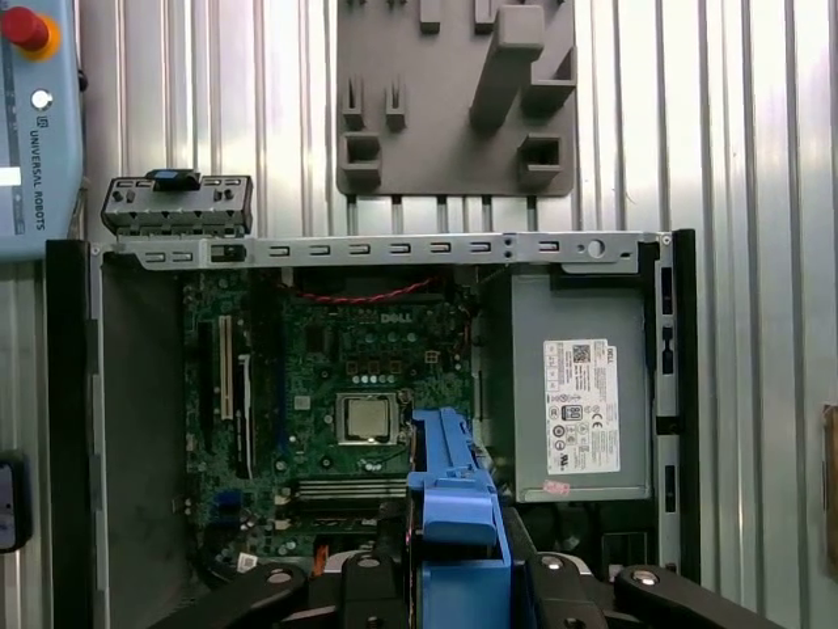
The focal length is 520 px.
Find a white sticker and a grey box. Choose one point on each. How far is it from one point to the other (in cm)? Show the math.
White sticker: at (580, 367), depth ≈ 29.9 cm
Grey box: at (528, 313), depth ≈ 29.9 cm
Difference across the image ≈ 4.4 cm
Depth difference = 29.9 - 29.9 = 0.0 cm
Total distance = sqrt(difference across the image^2 + depth difference^2) = sqrt(4.4^2 + 0.0^2) = 4.4 cm
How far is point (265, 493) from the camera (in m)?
0.435
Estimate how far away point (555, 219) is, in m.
0.458
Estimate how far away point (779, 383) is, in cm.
46.2
